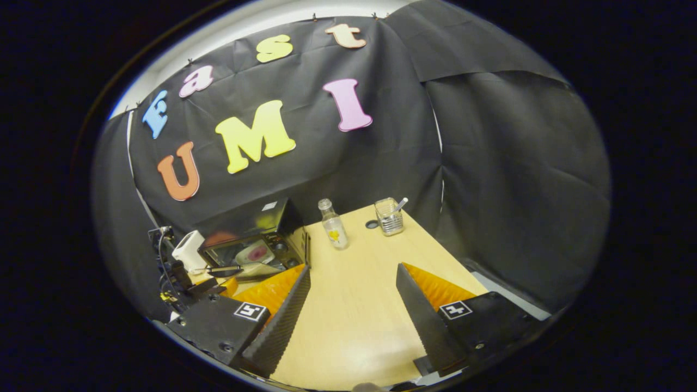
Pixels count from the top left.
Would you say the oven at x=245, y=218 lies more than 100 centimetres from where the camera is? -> Nope
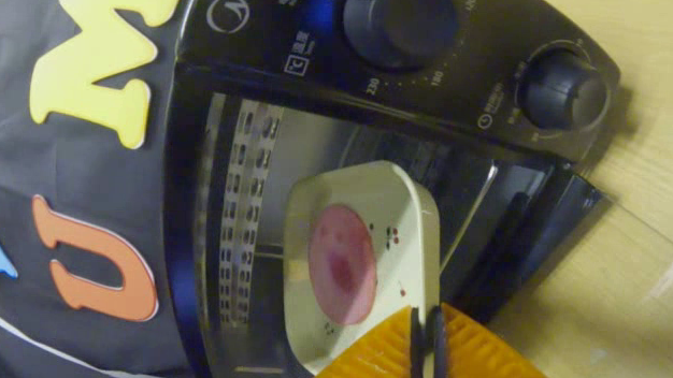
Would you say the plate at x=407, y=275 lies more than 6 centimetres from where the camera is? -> Yep
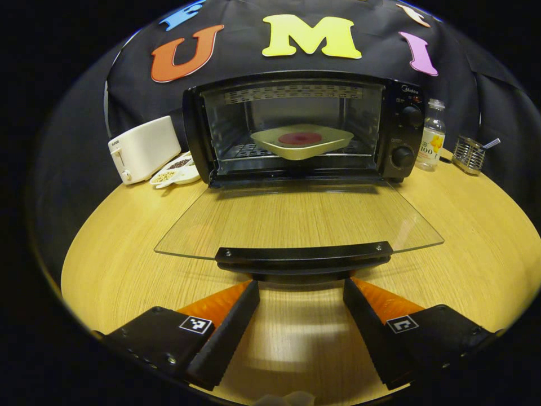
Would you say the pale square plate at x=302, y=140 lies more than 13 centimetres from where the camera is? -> Yep
